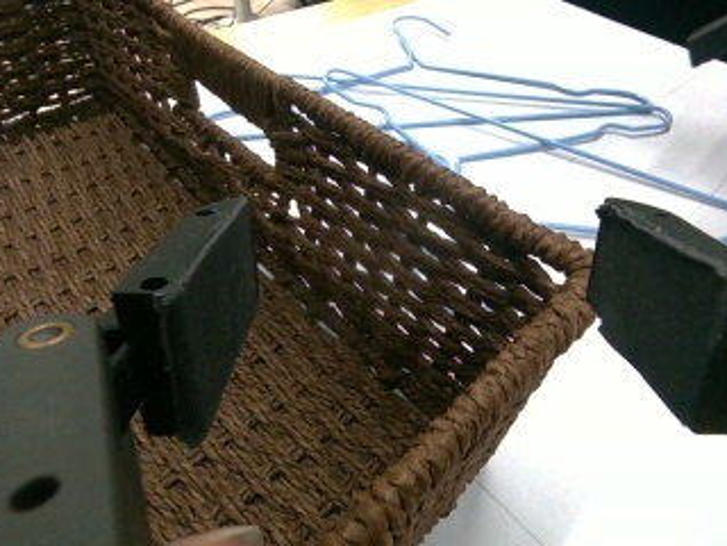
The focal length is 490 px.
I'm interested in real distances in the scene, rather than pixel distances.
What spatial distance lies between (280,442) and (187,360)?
142 millimetres

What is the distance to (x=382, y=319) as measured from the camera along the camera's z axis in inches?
8.31

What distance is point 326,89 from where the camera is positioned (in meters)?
0.423

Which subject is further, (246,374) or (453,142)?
(453,142)

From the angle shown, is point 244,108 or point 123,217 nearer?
point 244,108

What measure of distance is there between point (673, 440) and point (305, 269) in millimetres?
191

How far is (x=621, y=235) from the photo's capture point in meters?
0.093

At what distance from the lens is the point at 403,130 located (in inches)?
15.20

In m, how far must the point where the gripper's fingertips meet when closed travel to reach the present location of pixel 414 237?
0.069

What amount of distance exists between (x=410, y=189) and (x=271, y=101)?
0.081 meters

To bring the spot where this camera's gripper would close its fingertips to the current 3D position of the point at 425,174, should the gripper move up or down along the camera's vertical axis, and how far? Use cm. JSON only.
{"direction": "up", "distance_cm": 2.7}

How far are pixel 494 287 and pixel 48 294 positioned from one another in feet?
0.742

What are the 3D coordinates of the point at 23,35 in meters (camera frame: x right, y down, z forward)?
(-0.218, -0.153, 0.328)

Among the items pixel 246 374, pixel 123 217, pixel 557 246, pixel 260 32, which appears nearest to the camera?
pixel 557 246

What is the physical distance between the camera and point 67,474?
0.173 feet

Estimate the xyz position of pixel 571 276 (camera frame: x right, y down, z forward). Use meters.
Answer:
(0.054, 0.001, 0.125)

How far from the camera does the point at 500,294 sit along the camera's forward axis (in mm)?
154

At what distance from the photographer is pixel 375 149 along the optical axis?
6.74 inches

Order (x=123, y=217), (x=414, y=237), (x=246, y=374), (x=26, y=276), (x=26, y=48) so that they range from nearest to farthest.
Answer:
(x=414, y=237), (x=246, y=374), (x=26, y=276), (x=123, y=217), (x=26, y=48)

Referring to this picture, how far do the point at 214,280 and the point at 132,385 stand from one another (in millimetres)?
22

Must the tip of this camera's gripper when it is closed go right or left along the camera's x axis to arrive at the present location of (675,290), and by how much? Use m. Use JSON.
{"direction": "right", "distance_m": 0.042}

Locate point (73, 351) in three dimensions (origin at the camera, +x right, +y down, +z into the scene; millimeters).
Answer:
(-40, 11, 71)

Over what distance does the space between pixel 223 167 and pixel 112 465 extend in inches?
8.87

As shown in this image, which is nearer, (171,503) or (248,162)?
(171,503)

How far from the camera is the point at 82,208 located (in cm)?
30.2

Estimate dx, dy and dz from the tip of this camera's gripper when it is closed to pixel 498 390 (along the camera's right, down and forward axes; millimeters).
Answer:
(17, 29, -7)

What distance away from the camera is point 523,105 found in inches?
16.82
